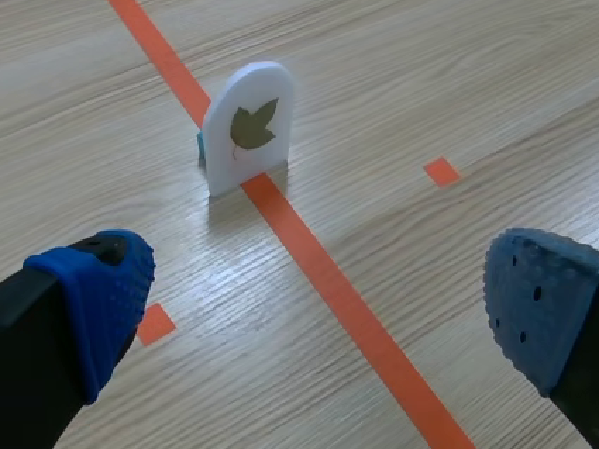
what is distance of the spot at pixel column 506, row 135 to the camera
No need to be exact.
~0.41m
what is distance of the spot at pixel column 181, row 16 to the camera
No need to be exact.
~0.44m
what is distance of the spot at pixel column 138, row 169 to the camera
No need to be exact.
~0.36m
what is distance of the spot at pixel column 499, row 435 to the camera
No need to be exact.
~0.29m
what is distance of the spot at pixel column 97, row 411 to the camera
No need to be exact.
~0.28m
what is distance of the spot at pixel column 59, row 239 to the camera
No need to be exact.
~0.33m
